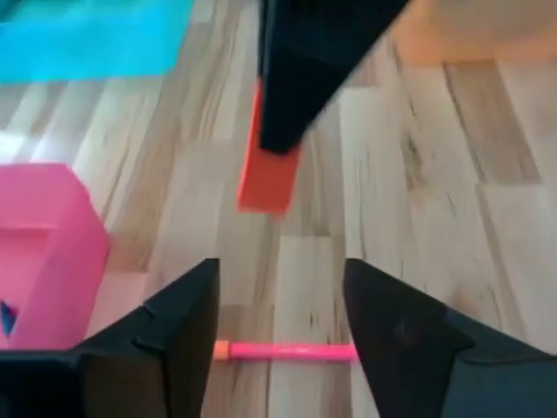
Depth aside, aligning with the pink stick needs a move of 1.7 cm to the left and 9.3 cm down.
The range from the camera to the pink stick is 21.7 cm.
